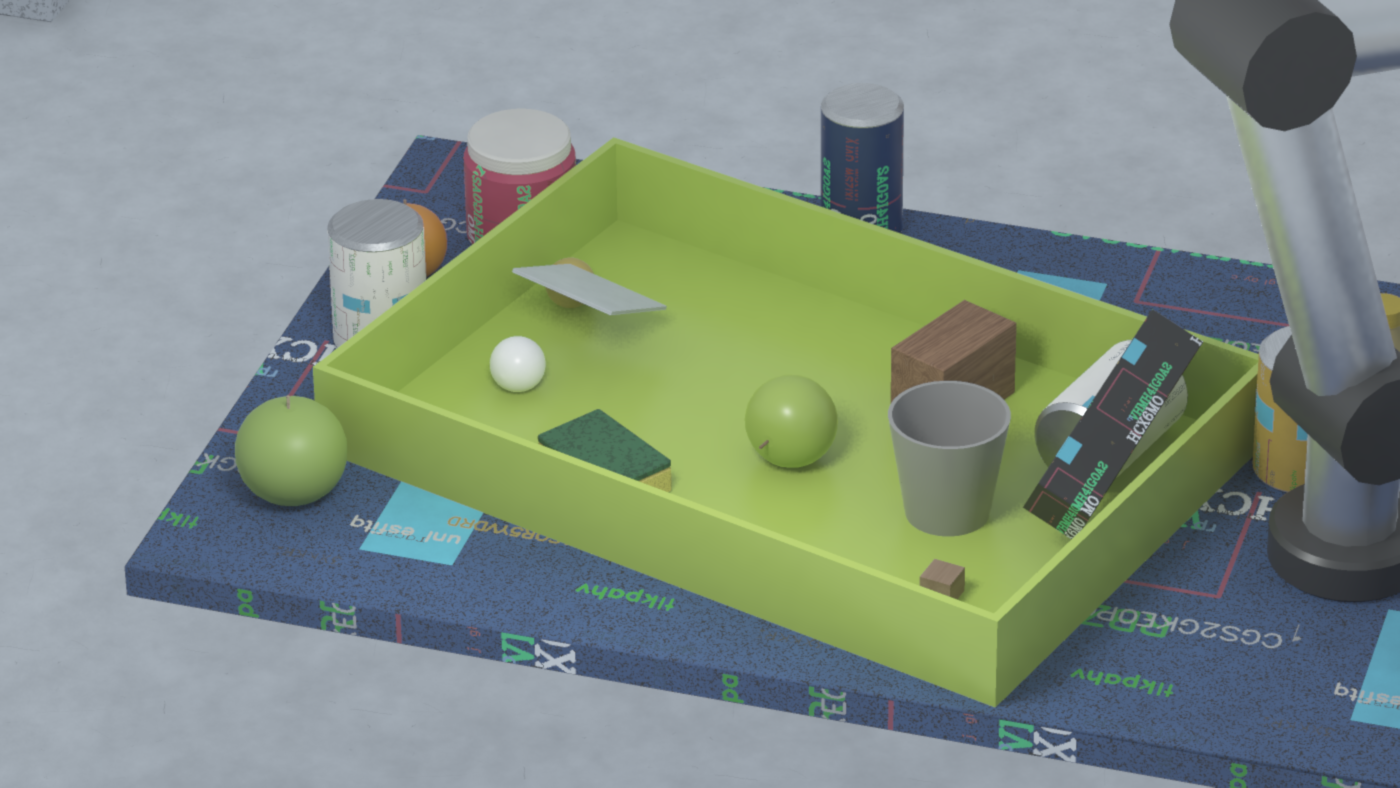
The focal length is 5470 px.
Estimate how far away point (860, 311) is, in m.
4.30
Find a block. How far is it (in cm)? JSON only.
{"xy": [958, 351], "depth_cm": 413.1}
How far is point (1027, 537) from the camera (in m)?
4.04
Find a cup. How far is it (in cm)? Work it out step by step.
Location: (948, 454)
Edges: (924, 531), (956, 381)
Size in the image = sqrt((956 - 924)^2 + (531 - 381)^2) = 153 px
Real size ≈ 11.5 cm
Distance from the camera = focal length * real size / size in the image = 5470 * 11.5 / 153 = 411.1 cm
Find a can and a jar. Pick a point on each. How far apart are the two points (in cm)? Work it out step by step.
Can: pixel (863, 154), depth ≈ 432.6 cm
Jar: pixel (512, 164), depth ≈ 431.9 cm
Difference in the image plane ≈ 27.8 cm
Depth difference = 432.6 - 431.9 = 0.7 cm
Distance = sqrt(difference in the image plane^2 + depth difference^2) = sqrt(27.8^2 + 0.7^2) = 27.8 cm
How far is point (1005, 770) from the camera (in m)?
5.21
